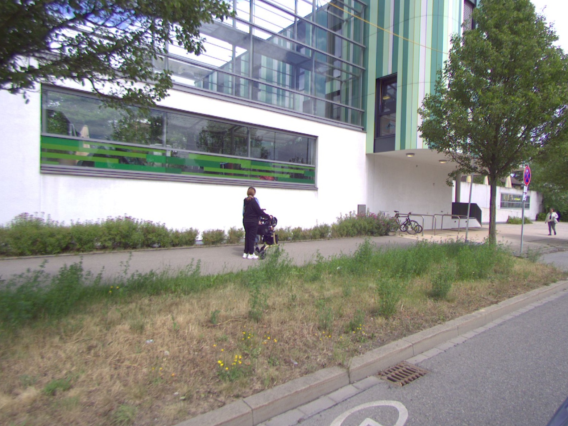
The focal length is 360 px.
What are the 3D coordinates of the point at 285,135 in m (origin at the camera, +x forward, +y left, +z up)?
(15.33, -0.09, 3.20)

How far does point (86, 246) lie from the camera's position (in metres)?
8.36

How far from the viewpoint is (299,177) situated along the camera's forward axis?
623 inches

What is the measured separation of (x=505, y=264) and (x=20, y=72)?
893 cm

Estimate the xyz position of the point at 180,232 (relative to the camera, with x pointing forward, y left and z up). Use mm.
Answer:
(9776, 2768, -495)

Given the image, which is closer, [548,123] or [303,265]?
[303,265]

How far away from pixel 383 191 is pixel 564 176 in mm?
7992

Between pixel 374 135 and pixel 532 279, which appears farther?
pixel 374 135

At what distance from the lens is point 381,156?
56.3ft

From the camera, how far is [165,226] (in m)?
9.70

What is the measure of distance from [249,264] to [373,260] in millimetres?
2766

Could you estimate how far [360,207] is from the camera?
16263 mm

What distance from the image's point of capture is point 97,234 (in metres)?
8.54

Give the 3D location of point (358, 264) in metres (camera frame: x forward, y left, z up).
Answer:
(6.82, -1.42, -0.95)

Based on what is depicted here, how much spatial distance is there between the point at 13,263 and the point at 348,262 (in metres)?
6.42

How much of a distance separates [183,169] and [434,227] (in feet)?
45.0

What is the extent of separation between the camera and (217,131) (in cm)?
1413

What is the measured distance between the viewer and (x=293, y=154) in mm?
15736

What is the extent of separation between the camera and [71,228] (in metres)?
8.32

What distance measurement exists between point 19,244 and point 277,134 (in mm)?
9967

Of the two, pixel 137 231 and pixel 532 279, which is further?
pixel 137 231

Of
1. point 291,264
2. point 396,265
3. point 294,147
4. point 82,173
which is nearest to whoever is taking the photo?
point 396,265

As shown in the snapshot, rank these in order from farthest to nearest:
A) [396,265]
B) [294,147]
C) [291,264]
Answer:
[294,147], [291,264], [396,265]
